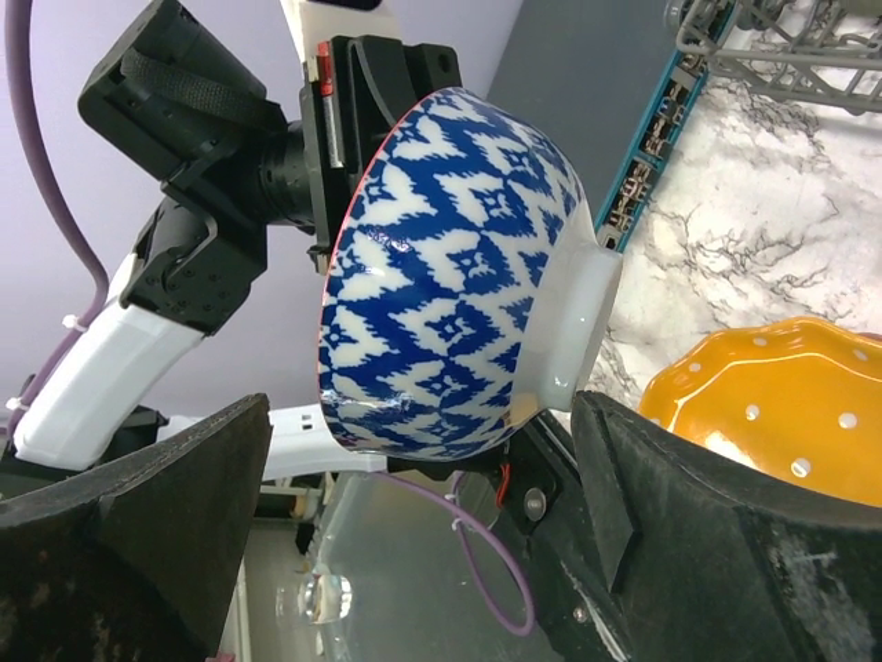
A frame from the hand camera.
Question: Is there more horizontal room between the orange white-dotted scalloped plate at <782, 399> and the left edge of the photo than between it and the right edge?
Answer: yes

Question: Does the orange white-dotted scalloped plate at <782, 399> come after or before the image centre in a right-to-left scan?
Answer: before

